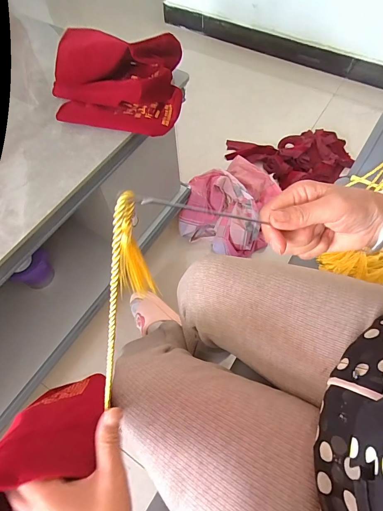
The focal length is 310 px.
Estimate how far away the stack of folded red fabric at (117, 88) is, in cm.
52.7
